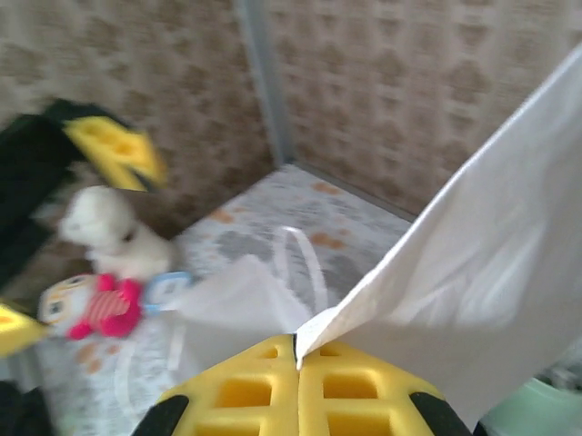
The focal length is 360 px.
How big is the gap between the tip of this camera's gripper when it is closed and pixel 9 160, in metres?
0.220

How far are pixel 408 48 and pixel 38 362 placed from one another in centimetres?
86.6

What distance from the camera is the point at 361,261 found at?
0.696 m

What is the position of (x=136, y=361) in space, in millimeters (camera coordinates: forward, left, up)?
(619, 276, -254)

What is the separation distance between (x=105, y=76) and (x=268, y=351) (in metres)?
0.752

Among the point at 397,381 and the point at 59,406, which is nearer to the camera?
the point at 397,381

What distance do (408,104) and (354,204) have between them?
0.863 ft

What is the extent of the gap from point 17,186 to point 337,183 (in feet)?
2.407

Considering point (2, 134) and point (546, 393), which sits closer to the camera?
point (2, 134)

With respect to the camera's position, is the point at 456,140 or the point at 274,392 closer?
the point at 274,392

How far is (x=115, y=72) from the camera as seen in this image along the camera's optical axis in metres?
0.679

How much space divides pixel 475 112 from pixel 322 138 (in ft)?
1.328

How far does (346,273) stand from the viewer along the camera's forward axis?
0.679 meters

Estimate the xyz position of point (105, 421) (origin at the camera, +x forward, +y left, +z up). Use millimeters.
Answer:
(551, 295, -320)

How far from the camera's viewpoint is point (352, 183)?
90.0 centimetres

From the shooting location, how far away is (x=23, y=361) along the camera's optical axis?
26.24 inches

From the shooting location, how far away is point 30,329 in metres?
0.174

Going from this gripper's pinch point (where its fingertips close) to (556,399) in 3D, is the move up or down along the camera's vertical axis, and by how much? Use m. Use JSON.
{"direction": "down", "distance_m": 0.142}

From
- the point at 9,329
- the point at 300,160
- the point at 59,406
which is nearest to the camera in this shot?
the point at 9,329

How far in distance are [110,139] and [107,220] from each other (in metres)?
0.482

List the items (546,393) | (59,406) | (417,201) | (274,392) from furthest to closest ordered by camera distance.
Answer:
1. (417,201)
2. (59,406)
3. (546,393)
4. (274,392)

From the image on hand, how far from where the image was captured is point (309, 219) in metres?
0.812

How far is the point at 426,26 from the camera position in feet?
1.749

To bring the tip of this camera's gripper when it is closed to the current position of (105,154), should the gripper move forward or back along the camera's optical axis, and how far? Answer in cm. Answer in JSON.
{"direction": "forward", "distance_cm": 12.2}

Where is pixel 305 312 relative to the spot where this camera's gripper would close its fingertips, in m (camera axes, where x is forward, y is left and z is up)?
(0.232, -0.009, -0.052)

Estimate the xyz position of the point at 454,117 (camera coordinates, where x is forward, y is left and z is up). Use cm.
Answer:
(58.2, -26.5, 16.5)

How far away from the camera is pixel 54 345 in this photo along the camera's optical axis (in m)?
0.679
